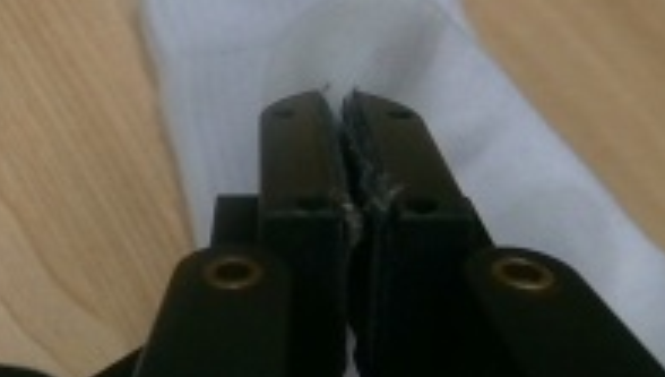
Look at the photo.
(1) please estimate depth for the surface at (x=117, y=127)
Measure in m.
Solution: 0.149 m
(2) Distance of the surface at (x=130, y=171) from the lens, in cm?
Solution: 14.7 cm
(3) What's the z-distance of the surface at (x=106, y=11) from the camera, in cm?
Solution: 15.5 cm
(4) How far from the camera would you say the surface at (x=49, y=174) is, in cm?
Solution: 14.4 cm
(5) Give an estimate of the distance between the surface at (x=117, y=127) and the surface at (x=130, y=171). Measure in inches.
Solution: 0.4 in
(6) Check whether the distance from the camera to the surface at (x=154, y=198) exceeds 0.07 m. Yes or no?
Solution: yes
